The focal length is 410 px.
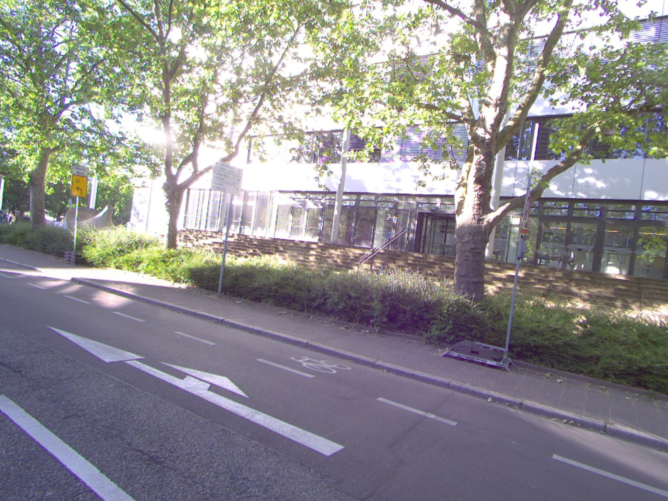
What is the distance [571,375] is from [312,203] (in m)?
26.6

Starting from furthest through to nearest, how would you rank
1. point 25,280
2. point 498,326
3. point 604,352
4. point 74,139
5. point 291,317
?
point 74,139 > point 25,280 > point 291,317 > point 498,326 > point 604,352

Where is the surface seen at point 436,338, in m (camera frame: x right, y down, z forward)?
(2.04, 1.69, 8.11)

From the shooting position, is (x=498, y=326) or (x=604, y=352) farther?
(x=498, y=326)

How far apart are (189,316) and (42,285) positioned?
4.42 m

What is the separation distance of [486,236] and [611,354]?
9.86 feet

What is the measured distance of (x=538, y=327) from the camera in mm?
7602

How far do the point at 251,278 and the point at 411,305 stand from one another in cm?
506

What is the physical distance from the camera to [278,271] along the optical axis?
11.8 meters

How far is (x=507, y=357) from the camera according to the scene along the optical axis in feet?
23.1

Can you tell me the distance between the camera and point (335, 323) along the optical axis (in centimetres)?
943

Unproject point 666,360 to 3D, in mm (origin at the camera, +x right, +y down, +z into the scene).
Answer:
(5393, 1718, 6512)

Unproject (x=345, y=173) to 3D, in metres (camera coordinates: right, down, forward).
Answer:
(0.55, -3.67, 20.56)

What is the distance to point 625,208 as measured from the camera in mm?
21267

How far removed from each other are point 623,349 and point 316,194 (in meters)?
25.9

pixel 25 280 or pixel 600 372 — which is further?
pixel 25 280

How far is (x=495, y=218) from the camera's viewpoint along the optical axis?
8.52m

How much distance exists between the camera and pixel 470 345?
7.31 metres

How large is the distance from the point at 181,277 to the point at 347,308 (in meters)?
5.89

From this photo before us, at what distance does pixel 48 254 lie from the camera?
17.5m

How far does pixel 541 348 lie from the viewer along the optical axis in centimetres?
721

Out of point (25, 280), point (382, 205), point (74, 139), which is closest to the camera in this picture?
point (25, 280)

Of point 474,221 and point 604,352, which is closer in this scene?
point 604,352
